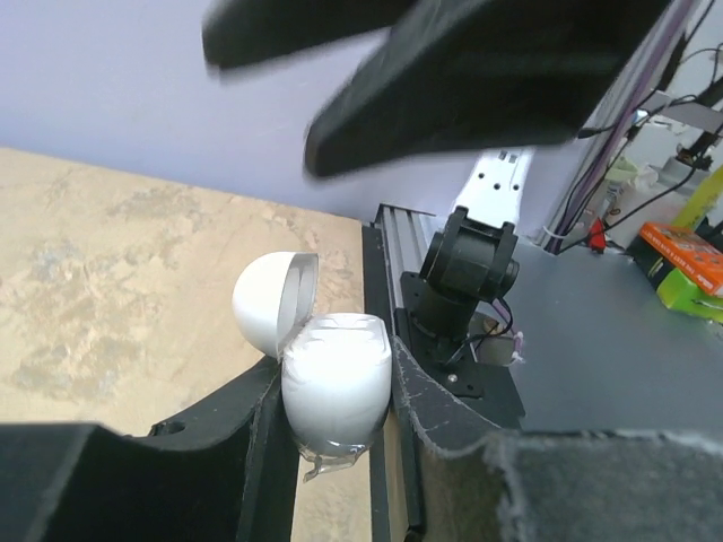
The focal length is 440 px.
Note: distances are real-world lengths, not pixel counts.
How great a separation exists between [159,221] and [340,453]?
55.3 cm

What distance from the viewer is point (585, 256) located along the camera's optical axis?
784mm

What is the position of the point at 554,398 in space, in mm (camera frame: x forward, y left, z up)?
(474, -201, -134)

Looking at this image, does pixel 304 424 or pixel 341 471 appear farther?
pixel 341 471

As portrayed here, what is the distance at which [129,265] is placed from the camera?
486 mm

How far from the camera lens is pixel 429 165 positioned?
715 mm

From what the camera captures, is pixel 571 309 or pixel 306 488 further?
pixel 571 309

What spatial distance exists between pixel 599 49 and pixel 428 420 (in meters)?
0.10

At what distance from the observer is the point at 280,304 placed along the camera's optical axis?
9.5 cm

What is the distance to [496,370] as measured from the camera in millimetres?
485

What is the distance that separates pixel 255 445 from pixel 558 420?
1.476 ft

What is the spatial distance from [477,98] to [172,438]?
9.9 cm

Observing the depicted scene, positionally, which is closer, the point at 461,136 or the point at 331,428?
the point at 331,428

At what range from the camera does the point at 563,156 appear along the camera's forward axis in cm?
69.7

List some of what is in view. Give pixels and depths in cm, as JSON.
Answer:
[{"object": "case", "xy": [336, 378], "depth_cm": 9.1}]

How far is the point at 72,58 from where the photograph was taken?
599 millimetres

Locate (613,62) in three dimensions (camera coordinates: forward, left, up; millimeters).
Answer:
(110, -62, 54)

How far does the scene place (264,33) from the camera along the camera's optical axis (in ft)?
0.39
